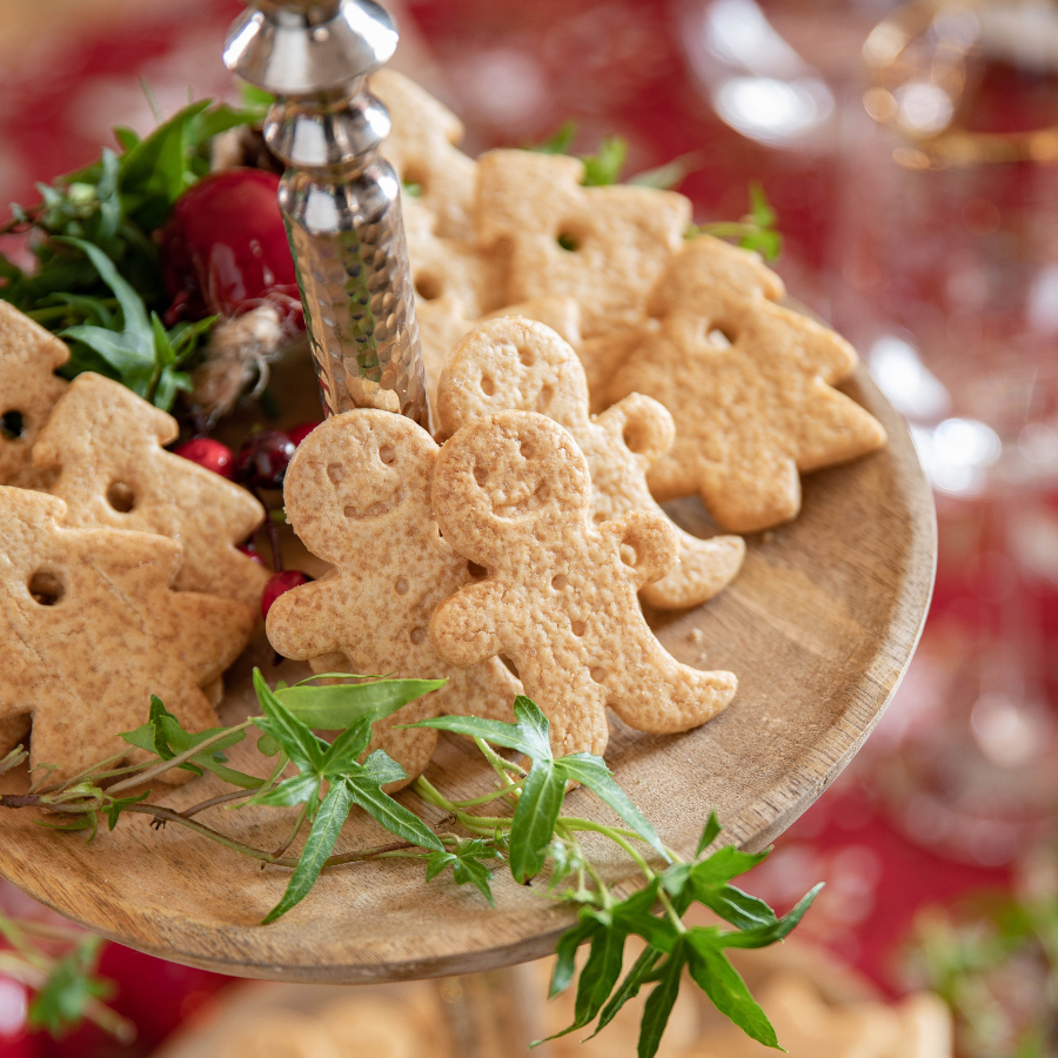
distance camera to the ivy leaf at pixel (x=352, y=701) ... 33.3 cm
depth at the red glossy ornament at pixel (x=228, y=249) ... 41.5 cm
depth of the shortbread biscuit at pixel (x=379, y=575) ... 35.9 cm
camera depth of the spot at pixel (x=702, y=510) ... 42.9 cm
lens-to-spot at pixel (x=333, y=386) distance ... 36.0 cm
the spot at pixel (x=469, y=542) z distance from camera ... 35.3 cm
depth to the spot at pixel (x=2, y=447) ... 39.8 cm
